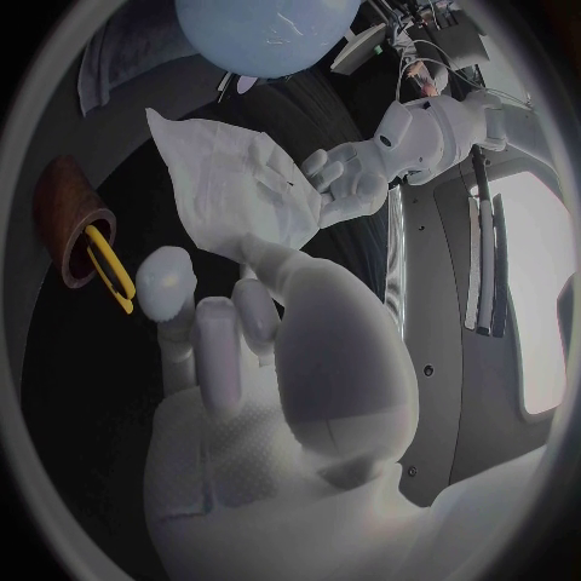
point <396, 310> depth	1.52m
